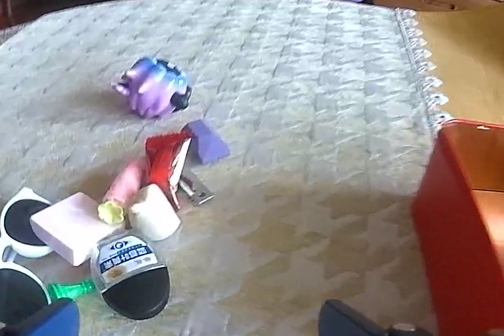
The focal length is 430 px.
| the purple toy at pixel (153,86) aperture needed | 0.05 metres |
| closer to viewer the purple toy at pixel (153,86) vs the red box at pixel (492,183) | the red box |
